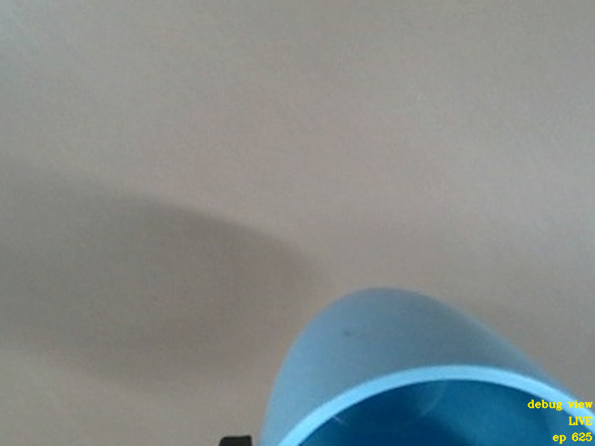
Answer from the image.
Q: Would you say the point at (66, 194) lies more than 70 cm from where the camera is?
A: no
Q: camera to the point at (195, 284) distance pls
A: The range from the camera to the point at (195, 284) is 28.7 cm.
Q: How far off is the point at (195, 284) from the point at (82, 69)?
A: Between the point at (82, 69) and the point at (195, 284), the distance is 9.7 cm.
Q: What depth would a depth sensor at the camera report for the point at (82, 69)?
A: In this image, the depth of the point at (82, 69) is roughly 27.2 cm.
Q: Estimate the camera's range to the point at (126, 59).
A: The camera's distance to the point at (126, 59) comes out to 27.3 cm.
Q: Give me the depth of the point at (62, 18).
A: The depth of the point at (62, 18) is 26.9 cm.
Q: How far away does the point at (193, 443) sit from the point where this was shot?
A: Relative to the camera, the point at (193, 443) sits at a depth of 29.7 cm.
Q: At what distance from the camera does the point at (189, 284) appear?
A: The estimated depth of the point at (189, 284) from the camera is 28.7 cm.
